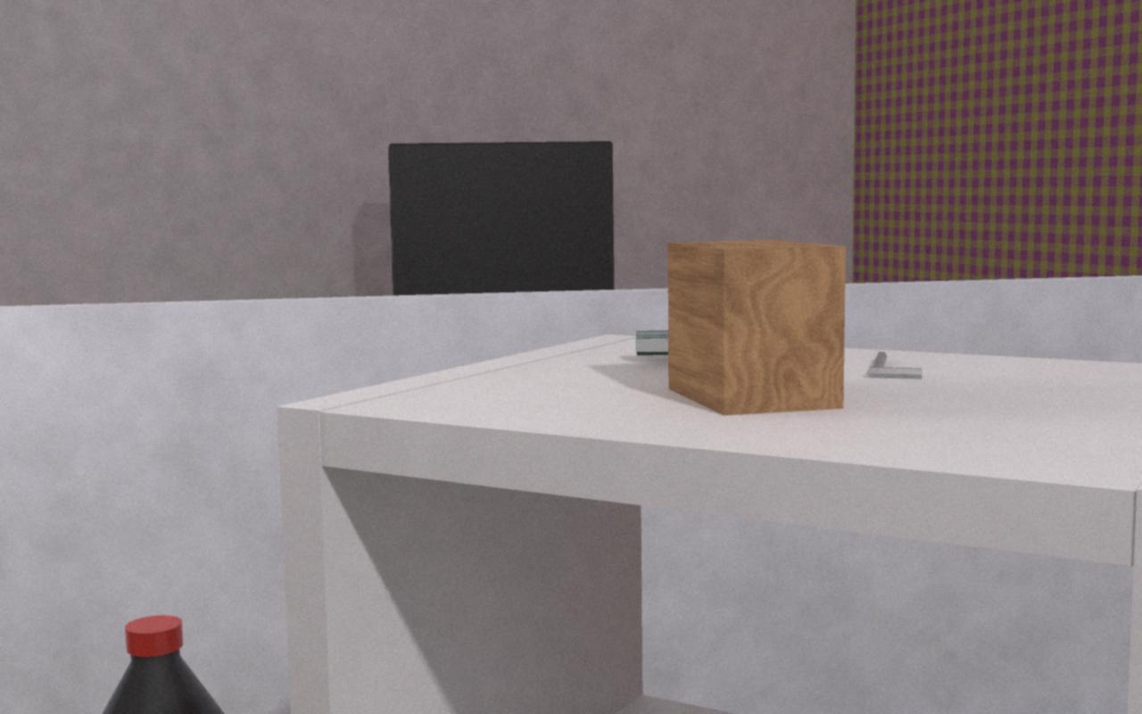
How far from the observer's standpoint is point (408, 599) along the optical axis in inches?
17.91

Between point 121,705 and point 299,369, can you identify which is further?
point 299,369

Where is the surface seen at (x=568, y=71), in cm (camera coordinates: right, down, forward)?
(-0.5, -70.2, 323.9)

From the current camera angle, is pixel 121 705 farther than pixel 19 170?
No

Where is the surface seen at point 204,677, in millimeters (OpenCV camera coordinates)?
(-262, 229, 940)

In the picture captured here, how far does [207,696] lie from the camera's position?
0.727 m

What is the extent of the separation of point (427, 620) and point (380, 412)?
0.096 meters

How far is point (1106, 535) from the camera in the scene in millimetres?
295

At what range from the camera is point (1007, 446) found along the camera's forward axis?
341 mm

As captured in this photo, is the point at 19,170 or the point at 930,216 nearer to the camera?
the point at 19,170

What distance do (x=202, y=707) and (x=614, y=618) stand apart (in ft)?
0.871

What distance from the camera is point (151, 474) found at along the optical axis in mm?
916

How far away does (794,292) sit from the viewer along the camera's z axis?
0.393m

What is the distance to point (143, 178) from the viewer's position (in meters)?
2.852

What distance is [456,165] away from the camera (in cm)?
237.1

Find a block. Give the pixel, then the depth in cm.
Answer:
(757, 325), 39.1 cm

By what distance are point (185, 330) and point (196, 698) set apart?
28.6 centimetres

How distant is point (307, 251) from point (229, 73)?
0.426 metres
